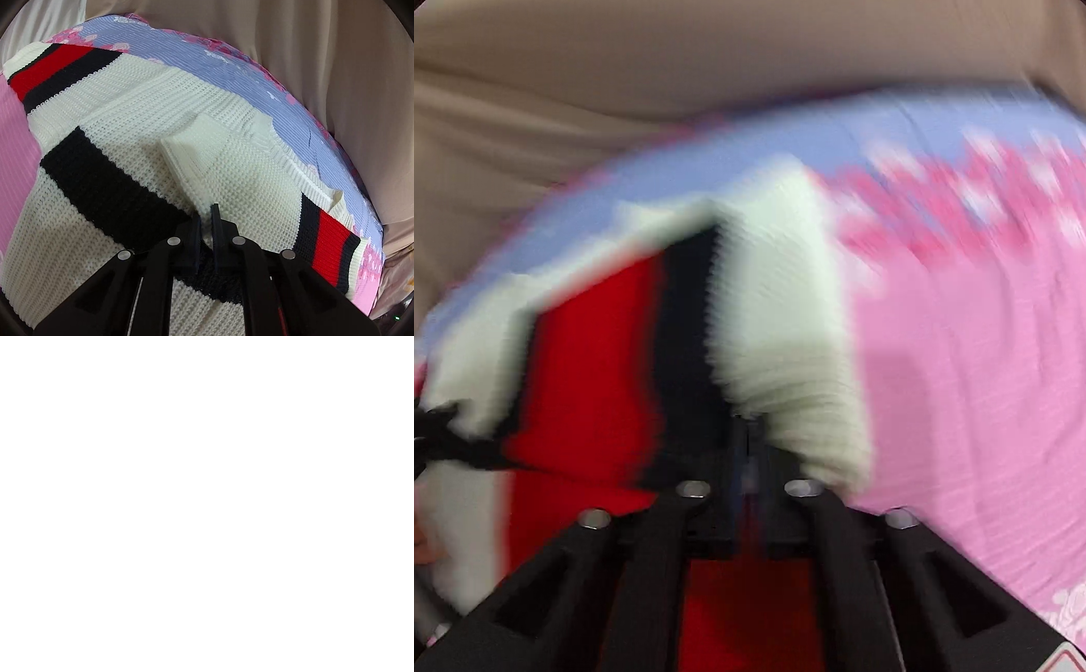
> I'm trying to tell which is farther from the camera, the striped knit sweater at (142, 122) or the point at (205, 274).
striped knit sweater at (142, 122)
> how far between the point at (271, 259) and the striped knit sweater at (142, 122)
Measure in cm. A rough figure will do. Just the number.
14
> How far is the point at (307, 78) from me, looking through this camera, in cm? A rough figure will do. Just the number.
29
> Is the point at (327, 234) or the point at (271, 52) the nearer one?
point at (327, 234)
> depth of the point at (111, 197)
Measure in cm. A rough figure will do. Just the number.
10
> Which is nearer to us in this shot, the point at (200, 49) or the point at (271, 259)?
point at (271, 259)
